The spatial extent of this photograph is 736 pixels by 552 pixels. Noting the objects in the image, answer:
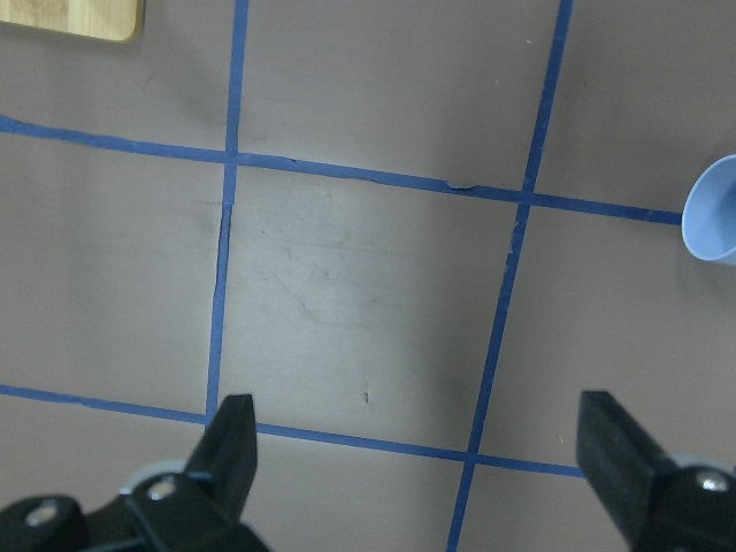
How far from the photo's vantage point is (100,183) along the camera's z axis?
0.44 metres

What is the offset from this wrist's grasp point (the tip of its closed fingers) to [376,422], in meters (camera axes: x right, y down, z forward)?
(-0.012, 0.094, 0.322)

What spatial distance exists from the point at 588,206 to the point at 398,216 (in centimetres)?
15.1

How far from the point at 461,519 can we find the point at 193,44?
47.0 centimetres

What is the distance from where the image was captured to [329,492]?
0.50m

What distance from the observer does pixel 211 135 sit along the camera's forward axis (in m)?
0.43

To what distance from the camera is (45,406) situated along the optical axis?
1.604ft

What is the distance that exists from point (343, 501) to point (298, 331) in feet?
0.56

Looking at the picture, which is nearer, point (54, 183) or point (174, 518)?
point (174, 518)

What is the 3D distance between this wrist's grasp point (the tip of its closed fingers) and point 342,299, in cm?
29.9

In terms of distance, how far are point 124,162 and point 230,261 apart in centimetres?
11.4

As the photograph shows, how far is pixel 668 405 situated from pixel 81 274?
1.704 feet

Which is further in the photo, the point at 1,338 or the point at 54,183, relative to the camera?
the point at 1,338

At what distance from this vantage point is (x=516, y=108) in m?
0.41

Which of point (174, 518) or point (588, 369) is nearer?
point (174, 518)

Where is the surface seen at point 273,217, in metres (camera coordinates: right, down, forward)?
(-0.085, -0.046, 0.440)

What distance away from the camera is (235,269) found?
45.2 cm

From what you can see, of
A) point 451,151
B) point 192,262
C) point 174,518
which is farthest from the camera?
point 192,262

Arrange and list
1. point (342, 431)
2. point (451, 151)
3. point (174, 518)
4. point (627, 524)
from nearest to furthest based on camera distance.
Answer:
point (174, 518), point (627, 524), point (451, 151), point (342, 431)

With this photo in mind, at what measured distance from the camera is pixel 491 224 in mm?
435

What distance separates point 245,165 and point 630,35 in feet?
1.01

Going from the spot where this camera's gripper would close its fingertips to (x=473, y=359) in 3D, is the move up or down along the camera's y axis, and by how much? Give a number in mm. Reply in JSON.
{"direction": "down", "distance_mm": 35}

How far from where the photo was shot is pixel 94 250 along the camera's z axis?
451 millimetres

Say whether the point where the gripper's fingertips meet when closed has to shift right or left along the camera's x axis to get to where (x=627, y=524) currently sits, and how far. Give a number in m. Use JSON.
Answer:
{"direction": "right", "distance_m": 0.041}

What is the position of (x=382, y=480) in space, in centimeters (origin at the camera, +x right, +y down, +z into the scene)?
(0.4, 19.0, 49.6)

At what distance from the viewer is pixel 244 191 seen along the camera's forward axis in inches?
17.14

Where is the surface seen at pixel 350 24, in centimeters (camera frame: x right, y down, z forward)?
(-2.0, -18.7, 40.3)
